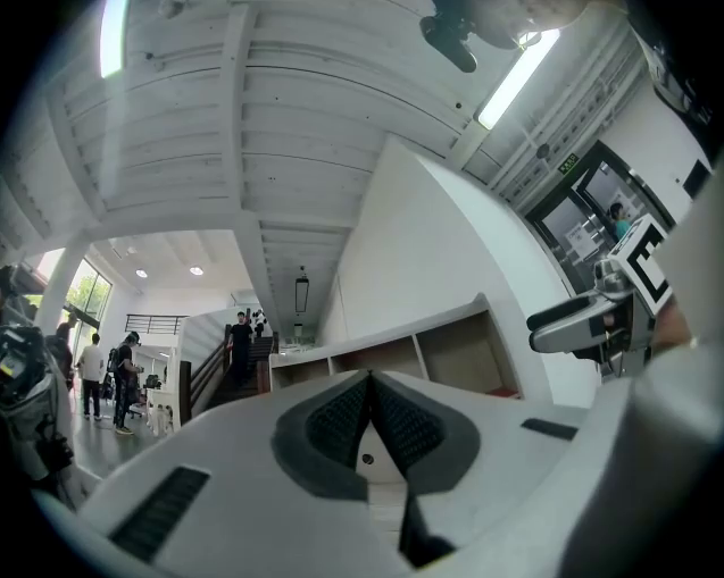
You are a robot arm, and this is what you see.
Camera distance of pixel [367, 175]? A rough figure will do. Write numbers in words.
One hundred fifty-one centimetres
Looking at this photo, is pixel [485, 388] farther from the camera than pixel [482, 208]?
No
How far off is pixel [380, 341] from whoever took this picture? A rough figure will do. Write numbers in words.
Fifty-six centimetres
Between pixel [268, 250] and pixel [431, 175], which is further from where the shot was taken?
Pixel [268, 250]
